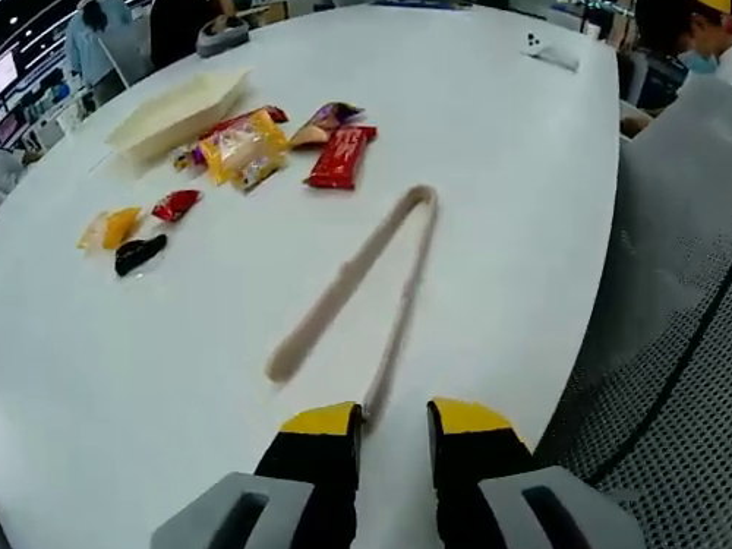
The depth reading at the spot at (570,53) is 15.7 in.
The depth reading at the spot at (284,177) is 8.8 in.
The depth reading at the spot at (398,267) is 6.6 in.
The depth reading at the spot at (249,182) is 8.6 in.
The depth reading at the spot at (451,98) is 11.6 in.
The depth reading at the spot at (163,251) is 7.5 in.
